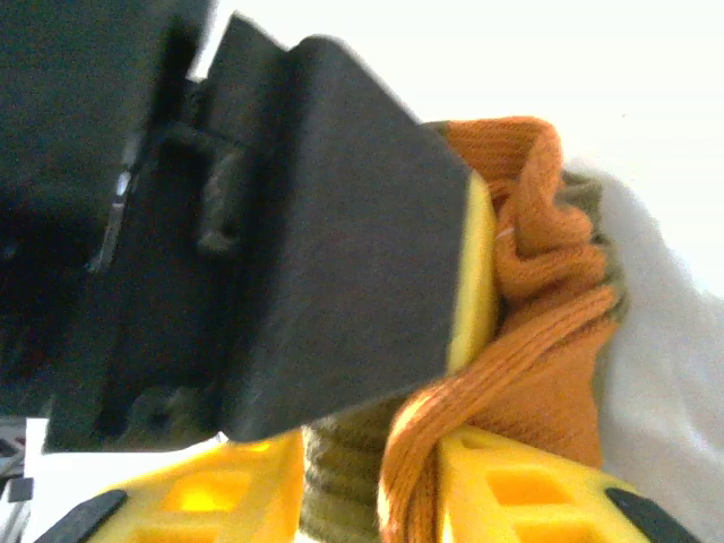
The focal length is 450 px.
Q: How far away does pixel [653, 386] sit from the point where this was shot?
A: 9.7 centimeters
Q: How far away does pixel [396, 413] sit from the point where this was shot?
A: 8.1 centimeters
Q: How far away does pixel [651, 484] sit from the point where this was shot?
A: 9.5 centimeters
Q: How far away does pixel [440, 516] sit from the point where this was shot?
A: 7.3 centimeters
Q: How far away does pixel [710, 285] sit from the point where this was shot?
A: 9.2 centimeters
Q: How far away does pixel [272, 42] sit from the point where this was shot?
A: 6.6 centimeters
